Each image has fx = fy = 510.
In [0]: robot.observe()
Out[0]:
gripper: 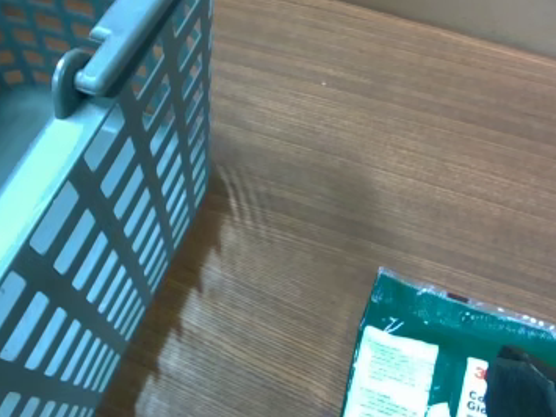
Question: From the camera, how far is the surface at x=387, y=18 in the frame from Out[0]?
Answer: The estimated depth of the surface at x=387, y=18 in the frame from Out[0] from the camera is 53.3 cm.

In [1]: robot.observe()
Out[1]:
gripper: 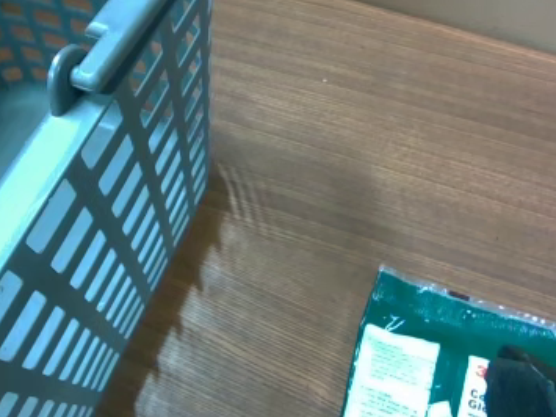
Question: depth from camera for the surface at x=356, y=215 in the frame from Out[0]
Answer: The distance from the camera to the surface at x=356, y=215 in the frame from Out[0] is 43.2 cm.

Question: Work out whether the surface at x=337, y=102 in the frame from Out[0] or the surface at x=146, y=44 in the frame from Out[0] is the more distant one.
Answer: Between the surface at x=337, y=102 in the frame from Out[0] and the surface at x=146, y=44 in the frame from Out[0], the greater distance from the camera belongs to the surface at x=337, y=102 in the frame from Out[0].

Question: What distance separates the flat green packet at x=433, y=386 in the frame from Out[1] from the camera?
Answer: From where the picture was taken, the flat green packet at x=433, y=386 in the frame from Out[1] is about 35.7 cm away.

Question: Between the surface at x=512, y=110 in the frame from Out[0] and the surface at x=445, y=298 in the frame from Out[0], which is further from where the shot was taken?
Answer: From the camera's viewpoint, the farther of the surface at x=445, y=298 in the frame from Out[0] and the surface at x=512, y=110 in the frame from Out[0] is the surface at x=512, y=110 in the frame from Out[0].

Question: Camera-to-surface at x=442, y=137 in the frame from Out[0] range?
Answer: Along the camera's viewing axis, the surface at x=442, y=137 in the frame from Out[0] is 46.8 cm out.

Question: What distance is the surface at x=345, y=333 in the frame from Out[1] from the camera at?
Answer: In camera coordinates, the surface at x=345, y=333 in the frame from Out[1] has a depth of 38.6 cm.

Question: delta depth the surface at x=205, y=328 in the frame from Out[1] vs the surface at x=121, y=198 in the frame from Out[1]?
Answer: From the camera, the surface at x=205, y=328 in the frame from Out[1] is more distant than the surface at x=121, y=198 in the frame from Out[1] by 16.3 cm.

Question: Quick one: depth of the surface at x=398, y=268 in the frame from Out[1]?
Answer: The picture puts the surface at x=398, y=268 in the frame from Out[1] at a depth of 40.9 cm.

